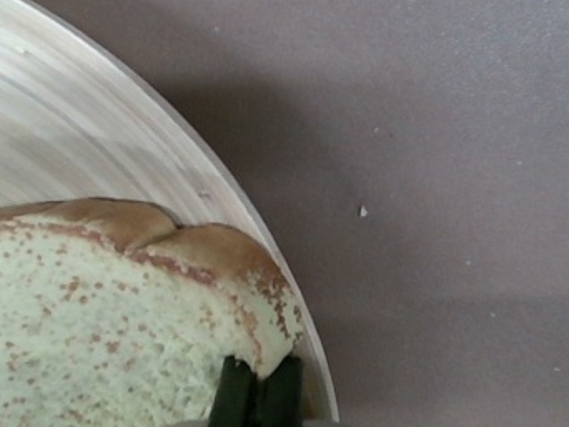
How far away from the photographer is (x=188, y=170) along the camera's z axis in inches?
6.59

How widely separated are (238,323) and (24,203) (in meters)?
0.076

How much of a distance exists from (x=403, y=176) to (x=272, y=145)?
1.63 inches

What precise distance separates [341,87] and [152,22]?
0.061m

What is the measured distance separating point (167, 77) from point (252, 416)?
0.345ft

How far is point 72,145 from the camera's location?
174 millimetres

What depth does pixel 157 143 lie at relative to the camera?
0.167 metres

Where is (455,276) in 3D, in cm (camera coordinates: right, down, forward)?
(5.3, 1.9, 20.1)

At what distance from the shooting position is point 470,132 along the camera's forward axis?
0.625ft

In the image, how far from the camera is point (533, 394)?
206 millimetres

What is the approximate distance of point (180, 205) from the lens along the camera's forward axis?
0.572ft

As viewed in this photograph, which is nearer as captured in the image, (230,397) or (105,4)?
(230,397)

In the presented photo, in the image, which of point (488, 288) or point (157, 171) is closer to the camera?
point (157, 171)

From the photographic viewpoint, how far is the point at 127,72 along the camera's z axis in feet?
0.525

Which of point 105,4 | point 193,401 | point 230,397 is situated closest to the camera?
point 230,397

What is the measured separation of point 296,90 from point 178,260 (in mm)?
68

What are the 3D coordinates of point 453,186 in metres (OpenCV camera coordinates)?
(0.051, -0.008, 0.195)

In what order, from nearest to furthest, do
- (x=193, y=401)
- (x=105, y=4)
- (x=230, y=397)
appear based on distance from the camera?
(x=230, y=397), (x=193, y=401), (x=105, y=4)

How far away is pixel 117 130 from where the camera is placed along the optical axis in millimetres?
169

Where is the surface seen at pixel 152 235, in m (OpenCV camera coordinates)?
(-0.034, 0.005, 0.166)

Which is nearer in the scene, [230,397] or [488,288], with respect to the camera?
[230,397]

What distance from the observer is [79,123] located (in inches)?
6.70
